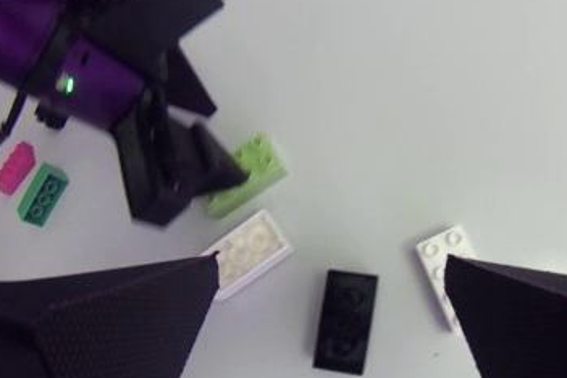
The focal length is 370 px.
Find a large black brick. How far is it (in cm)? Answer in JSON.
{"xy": [349, 322], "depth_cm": 20.8}
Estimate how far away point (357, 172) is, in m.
0.260
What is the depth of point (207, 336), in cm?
23.6
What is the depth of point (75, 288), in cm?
5.4
